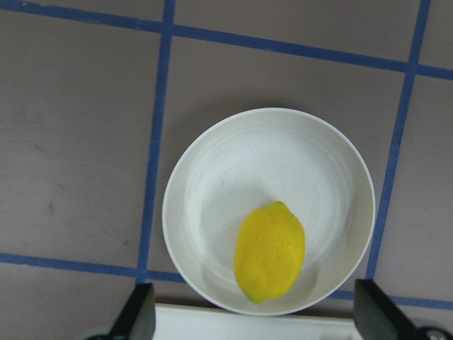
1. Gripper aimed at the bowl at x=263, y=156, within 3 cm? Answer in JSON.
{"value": false}
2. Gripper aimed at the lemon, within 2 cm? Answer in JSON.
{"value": false}
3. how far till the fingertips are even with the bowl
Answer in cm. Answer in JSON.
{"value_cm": 16.5}
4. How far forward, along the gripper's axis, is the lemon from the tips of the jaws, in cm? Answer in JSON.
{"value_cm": 11.4}
